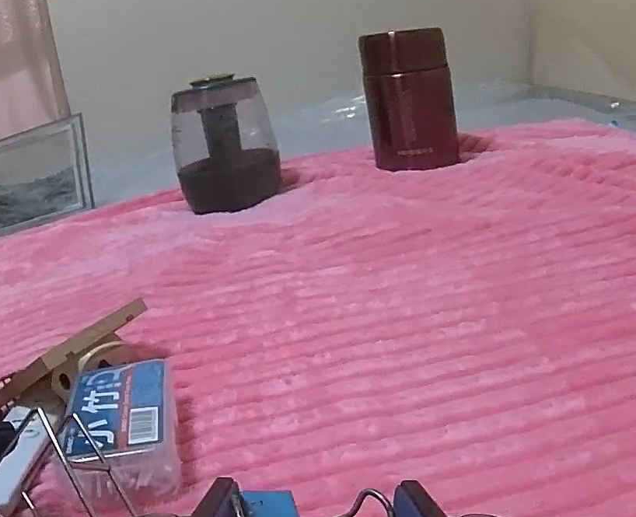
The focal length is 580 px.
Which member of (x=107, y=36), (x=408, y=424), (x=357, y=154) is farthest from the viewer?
(x=107, y=36)

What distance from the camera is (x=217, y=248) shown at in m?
0.520

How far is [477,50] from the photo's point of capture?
1477 mm

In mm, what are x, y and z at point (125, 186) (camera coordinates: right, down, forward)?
(-332, -133, 973)

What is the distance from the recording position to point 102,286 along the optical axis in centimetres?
49.4

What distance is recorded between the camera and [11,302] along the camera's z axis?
1.671 feet

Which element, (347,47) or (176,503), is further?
(347,47)

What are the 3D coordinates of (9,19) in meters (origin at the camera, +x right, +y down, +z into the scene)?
(-1.171, -0.972, 1.896)

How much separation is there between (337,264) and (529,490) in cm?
26.7

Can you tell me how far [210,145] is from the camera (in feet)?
2.231

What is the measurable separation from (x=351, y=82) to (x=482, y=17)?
1.354 feet

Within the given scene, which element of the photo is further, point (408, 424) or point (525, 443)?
point (408, 424)

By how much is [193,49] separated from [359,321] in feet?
3.937

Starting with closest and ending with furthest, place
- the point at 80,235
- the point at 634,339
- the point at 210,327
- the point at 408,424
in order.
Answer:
the point at 408,424
the point at 634,339
the point at 210,327
the point at 80,235

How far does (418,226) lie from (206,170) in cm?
29.6

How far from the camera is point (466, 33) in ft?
4.779

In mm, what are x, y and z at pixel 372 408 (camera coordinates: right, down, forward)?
(27, 73, 277)

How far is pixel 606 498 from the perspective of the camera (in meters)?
0.196

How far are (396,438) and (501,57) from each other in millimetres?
1473

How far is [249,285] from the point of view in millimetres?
439

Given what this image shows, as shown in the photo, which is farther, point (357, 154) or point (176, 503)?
point (357, 154)

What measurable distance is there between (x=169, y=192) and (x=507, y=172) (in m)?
0.453

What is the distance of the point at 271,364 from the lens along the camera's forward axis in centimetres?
33.1
